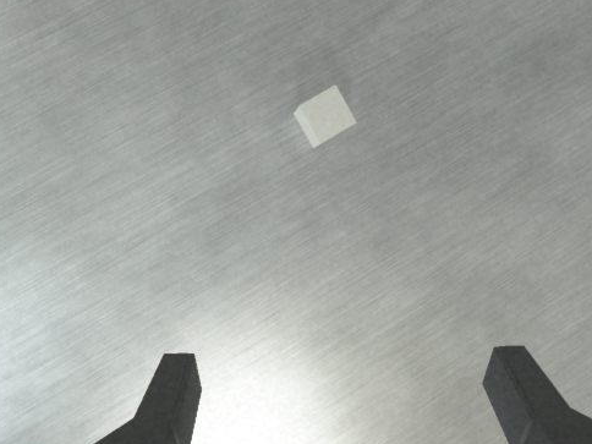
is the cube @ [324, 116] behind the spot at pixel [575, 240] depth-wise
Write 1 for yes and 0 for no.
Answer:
0
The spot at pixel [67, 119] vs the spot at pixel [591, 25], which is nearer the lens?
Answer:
the spot at pixel [67, 119]
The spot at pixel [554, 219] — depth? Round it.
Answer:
14 inches
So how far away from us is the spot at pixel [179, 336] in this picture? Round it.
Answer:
13 inches
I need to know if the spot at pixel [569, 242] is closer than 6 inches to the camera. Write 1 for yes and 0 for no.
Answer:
0
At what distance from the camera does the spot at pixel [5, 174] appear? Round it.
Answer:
12 inches
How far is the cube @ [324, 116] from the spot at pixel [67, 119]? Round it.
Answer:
7 inches
